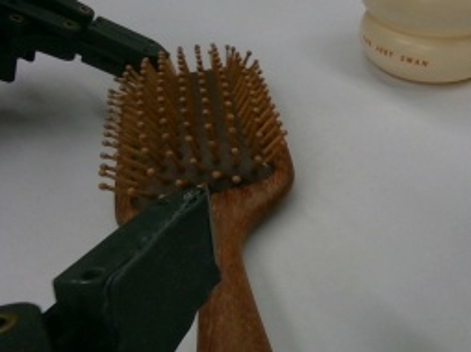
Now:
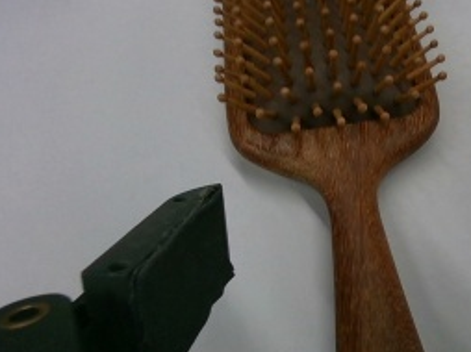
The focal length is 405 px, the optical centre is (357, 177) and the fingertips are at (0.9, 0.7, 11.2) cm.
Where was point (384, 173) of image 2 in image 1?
[250, 229]
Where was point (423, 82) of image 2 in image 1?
[273, 151]
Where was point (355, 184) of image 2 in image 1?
[218, 237]
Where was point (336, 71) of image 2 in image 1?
[200, 153]
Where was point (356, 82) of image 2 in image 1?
[218, 160]
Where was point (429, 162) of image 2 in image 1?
[293, 218]
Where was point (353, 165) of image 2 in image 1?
[217, 223]
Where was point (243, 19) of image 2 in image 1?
[128, 128]
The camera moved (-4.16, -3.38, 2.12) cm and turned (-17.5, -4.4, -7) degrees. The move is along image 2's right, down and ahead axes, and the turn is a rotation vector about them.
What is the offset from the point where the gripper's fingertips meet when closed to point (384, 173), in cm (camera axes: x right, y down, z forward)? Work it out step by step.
In image 1: (250, 229)
Lens distortion: small
Without the rotation = (250, 229) rotated by (17.5, 4.4, 7) degrees = (284, 93)
Parallax in x = 284 - 384 = -100 px
Pixels from centre = 284 - 357 = -73 px
Depth = (focal length · move right - pixels from centre · move ahead) / parallax = (405 · (-4.16) - (-73) · 2.12) / (-100) = (-1684.8 - (-154.76)) / (-100) = -1530.04 / (-100) = 15.3 cm
Right of the camera = (x - centre x) · depth / focal length = (384 - 357) · 15.3 / 405 = 1.0 cm
Down from the camera = (y - centre y) · depth / focal length = (173 - 177) · 15.3 / 405 = -0.2 cm
Offset = (right, down, depth) - fingertips = (1.0, -0.2, 15.3) - (0.9, 0.7, 11.2) = (0.1, -0.9, 4.1) cm
If I closed now, would that point be between the fingertips? no
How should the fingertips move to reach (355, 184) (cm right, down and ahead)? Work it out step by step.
In image 1: (218, 237)
Lens distortion: small
Without the rotation = (218, 237) rotated by (17.5, 4.4, 7) degrees = (253, 97)
Parallax in x = 253 - 355 = -102 px
Pixels from centre = 253 - 357 = -104 px
Depth = (focal length · move right - pixels from centre · move ahead) / parallax = (405 · (-4.16) - (-104) · 2.12) / (-102) = (-1684.8 - (-220.48)) / (-102) = -1464.32 / (-102) = 14.4 cm
Right of the camera = (x - centre x) · depth / focal length = (355 - 357) · 14.4 / 405 = -0.1 cm
Down from the camera = (y - centre y) · depth / focal length = (184 - 177) · 14.4 / 405 = 0.2 cm
Offset = (right, down, depth) - fingertips = (-0.1, 0.2, 14.4) - (0.9, 0.7, 11.2) = (-1.0, -0.5, 3.2) cm
If I closed now, would that point be between the fingertips? no
